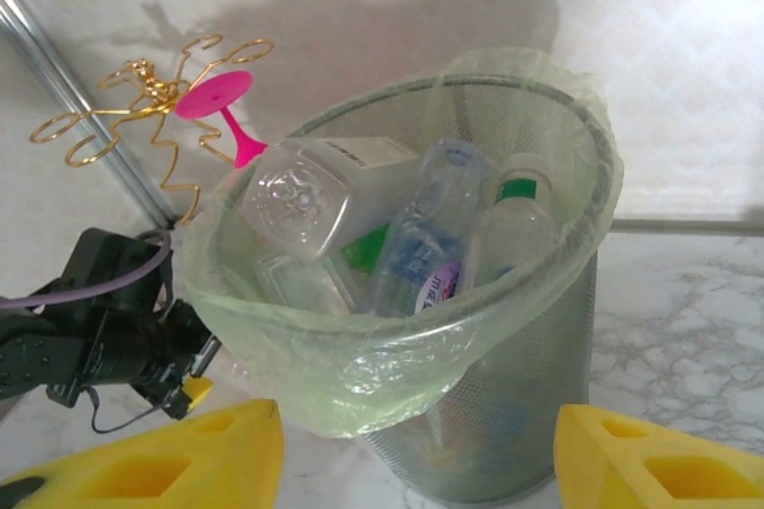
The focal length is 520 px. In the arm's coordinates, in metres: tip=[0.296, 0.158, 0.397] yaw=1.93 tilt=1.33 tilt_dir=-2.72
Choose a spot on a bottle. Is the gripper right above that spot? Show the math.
Bottle: pixel (417, 271)
Where the gripper would land: below the picture
Error right in the picture ≈ -0.035 m
Error up in the picture ≈ 0.184 m
Picture right, in the arm's axes = (cos(yaw), sin(yaw)) = (cos(1.93), sin(1.93)) = (-0.352, 0.936)
Picture up, in the arm's axes = (-sin(yaw), cos(yaw)) = (-0.936, -0.352)
Move = error right × picture right + error up × picture up = -0.035 × (-0.352, 0.936) + 0.184 × (-0.936, -0.352) = (-0.160, -0.098) m
Goal = tip + move = (0.296, 0.158) + (-0.160, -0.098) = (0.136, 0.060) m
Distance to move = √((-0.160)² + (-0.098)²) = 0.188 m
Lined up (within 0.02 m)? 0.188 ≥ 0.02, so no
